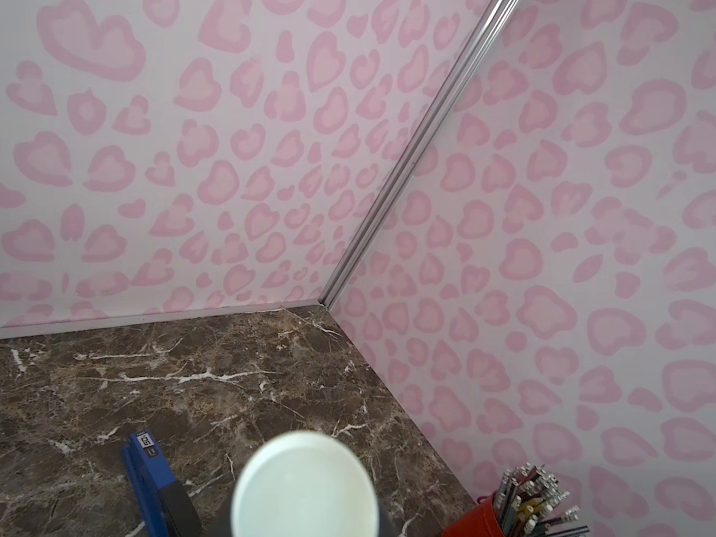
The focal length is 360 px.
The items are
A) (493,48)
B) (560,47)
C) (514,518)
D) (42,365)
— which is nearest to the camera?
(42,365)

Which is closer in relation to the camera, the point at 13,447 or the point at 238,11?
the point at 13,447

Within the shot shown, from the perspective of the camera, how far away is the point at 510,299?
2.390 feet

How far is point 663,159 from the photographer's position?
613 millimetres

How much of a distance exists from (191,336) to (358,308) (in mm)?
436

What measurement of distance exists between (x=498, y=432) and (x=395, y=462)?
0.22 meters

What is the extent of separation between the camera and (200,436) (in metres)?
0.48

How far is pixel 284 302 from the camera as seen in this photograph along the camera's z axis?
0.83 metres

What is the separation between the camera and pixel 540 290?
0.70 m

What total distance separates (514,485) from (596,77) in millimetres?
591

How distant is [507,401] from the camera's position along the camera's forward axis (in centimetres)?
72.9

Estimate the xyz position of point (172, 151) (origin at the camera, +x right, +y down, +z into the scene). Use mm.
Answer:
(-260, -152, 480)

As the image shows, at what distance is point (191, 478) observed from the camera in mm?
428

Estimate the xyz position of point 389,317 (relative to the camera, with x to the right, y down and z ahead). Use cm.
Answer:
(6.6, 11.0, 87.5)

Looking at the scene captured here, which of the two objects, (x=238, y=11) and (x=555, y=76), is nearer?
(x=238, y=11)

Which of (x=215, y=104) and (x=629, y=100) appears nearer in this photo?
(x=215, y=104)

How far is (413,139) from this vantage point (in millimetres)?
811

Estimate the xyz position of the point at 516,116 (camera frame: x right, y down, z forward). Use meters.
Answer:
(0.274, -0.253, 0.723)

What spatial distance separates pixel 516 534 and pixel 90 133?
71.1 cm

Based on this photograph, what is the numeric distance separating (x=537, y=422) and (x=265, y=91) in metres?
0.69

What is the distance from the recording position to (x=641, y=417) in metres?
0.62

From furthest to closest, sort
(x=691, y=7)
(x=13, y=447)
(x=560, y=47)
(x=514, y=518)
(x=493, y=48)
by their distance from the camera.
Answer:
(x=493, y=48), (x=560, y=47), (x=691, y=7), (x=514, y=518), (x=13, y=447)

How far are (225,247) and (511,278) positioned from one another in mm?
530
